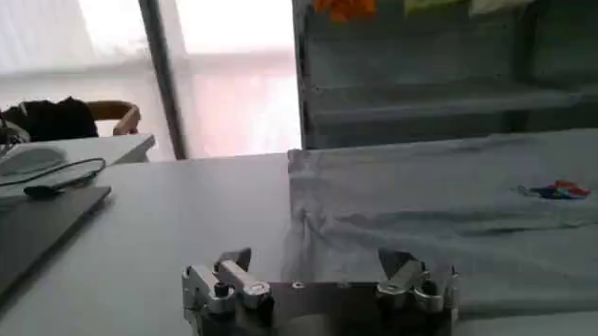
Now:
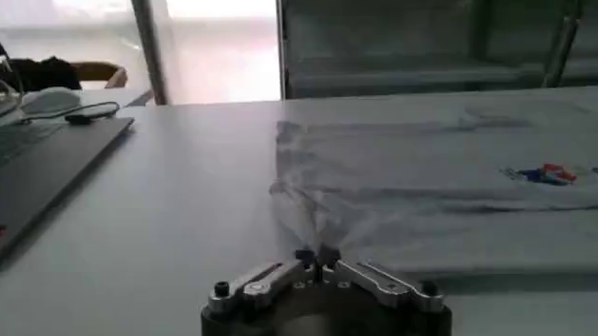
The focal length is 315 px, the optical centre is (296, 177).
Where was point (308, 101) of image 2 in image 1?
[332, 152]
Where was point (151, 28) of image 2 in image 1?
[167, 66]
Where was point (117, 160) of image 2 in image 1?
[64, 263]
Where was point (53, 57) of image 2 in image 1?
[70, 98]
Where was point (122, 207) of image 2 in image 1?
out of view
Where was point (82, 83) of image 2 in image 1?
[96, 122]
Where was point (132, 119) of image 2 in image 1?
[109, 188]
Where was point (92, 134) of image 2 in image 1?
[46, 217]
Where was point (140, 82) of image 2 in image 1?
[156, 119]
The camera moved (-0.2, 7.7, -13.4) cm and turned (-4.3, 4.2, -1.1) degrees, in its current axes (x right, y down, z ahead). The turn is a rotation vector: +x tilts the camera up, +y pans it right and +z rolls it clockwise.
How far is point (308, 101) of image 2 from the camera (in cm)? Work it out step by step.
Same point in image 1: (332, 152)
Lens distortion: small
Without the rotation = (332, 152) rotated by (4.3, -4.2, 1.1) degrees = (310, 129)
Disparity in y = 129 - 101 = 28 px
Pixels from centre = 129 - 177 = -48 px
Depth = (focal length · move down - pixels from centre · move ahead) / disparity = (315 · 7.7 - (-48) · (-13.4)) / 28 = (2425.5 - 643.2) / 28 = 1782.3 / 28 = 63.7 cm
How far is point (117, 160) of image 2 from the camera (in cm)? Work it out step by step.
Same point in image 1: (64, 263)
Lens distortion: small
Without the rotation = (64, 263) rotated by (4.3, -4.2, 1.1) degrees = (29, 238)
Disparity in x = 29 - 117 = -88 px
Pixels from centre = 29 - 296 = -267 px
Depth = (focal length · move right - pixels from centre · move ahead) / disparity = (315 · (-0.2) - (-267) · (-13.4)) / (-88) = (-63 - 3577.8) / (-88) = -3640.8 / (-88) = 41.4 cm
